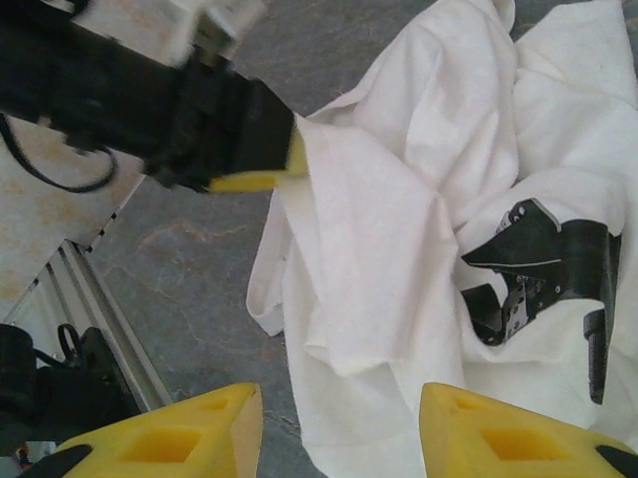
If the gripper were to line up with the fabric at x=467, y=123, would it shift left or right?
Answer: right
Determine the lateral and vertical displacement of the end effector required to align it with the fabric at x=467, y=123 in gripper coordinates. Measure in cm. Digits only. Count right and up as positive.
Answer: [6.8, 3.7]
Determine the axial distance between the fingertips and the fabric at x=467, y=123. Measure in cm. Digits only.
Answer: 15.7
